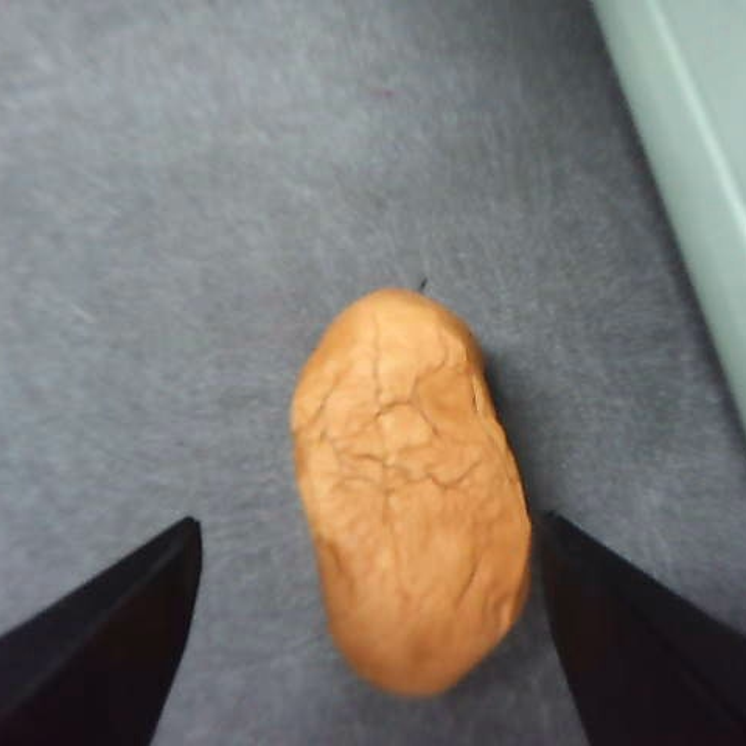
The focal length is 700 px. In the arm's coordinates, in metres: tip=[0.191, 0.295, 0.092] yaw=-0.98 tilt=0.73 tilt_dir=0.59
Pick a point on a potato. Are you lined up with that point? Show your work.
Potato: pixel (407, 474)
Where the gripper would land if it went straight down: (373, 552)
Error right in the image ≈ 0.007 m
Error up in the image ≈ 0.016 m
Image right, in the arm's axes = (cos(yaw), sin(yaw)) = (cos(-0.98), sin(-0.98)) = (0.557, -0.830)
Image up, in the arm's axes = (-sin(yaw), cos(yaw)) = (0.830, 0.557)
Move = error right · image right + error up · image up = 0.007 · (0.557, -0.830) + 0.016 · (0.830, 0.557) = (0.017, 0.003) m
Target = tip + move = (0.191, 0.295) + (0.017, 0.003) = (0.208, 0.298) m
Length of the move = √(0.017² + 0.003²) = 0.017 m
Lined up (within 0.02 m)? 0.017 < 0.02, so yes
